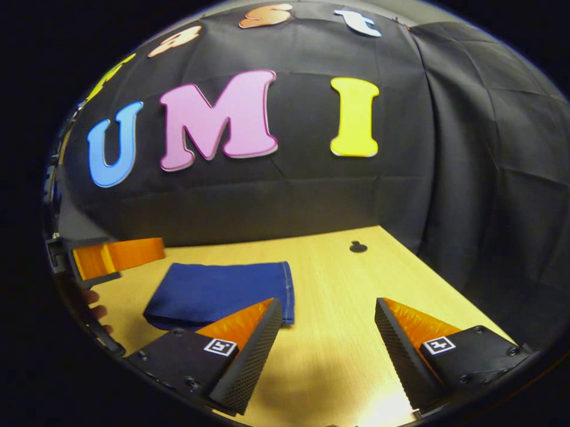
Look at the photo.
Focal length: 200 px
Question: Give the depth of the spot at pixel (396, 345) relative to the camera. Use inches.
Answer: Roughly 2.6 in.

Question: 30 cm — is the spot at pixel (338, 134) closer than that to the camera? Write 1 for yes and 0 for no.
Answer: 0

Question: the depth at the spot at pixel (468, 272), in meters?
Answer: Depth: 0.464 m.

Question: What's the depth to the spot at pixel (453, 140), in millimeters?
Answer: Roughly 472 mm.

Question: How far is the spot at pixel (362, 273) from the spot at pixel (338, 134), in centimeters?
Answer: Around 46.4 cm, point to point.

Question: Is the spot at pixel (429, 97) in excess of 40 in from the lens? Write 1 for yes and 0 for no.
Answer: 0

